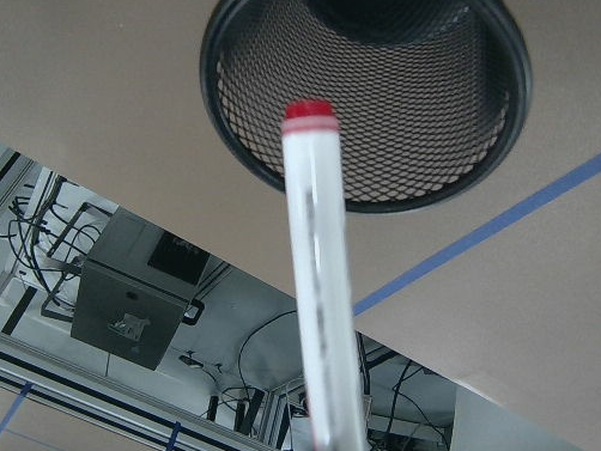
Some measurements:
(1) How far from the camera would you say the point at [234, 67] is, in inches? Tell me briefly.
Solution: The z-distance from the camera to the point at [234, 67] is 6.9 in.
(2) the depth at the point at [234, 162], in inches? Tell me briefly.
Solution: The distance between the lens and the point at [234, 162] is 13.1 in.
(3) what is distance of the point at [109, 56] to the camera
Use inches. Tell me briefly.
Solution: Measured from the camera, the point at [109, 56] is 11.4 in away.
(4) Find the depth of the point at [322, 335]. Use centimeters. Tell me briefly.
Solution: Seen from the camera, the point at [322, 335] lies at a depth of 11.9 cm.
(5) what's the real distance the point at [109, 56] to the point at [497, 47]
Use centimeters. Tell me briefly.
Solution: The distance from the point at [109, 56] to the point at [497, 47] is 21.7 cm.
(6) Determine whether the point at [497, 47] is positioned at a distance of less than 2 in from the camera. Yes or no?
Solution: no
